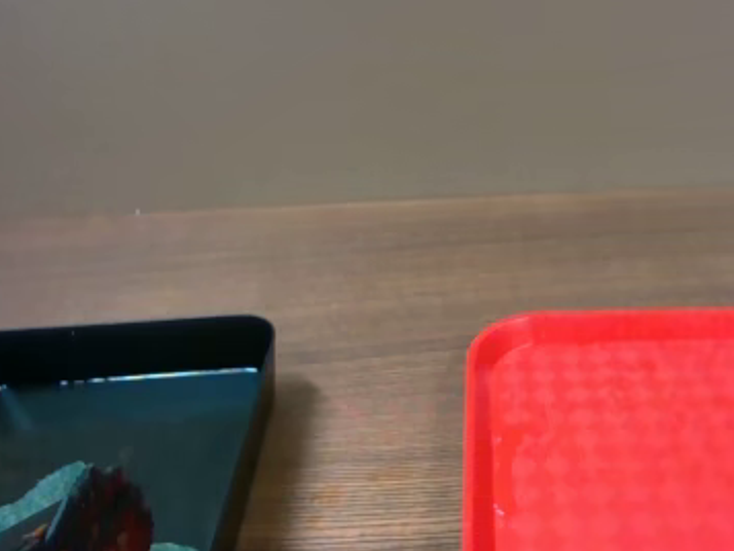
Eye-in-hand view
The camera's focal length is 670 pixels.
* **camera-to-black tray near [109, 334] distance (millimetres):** 399
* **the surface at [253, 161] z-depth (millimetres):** 614
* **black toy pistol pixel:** No black toy pistol in view
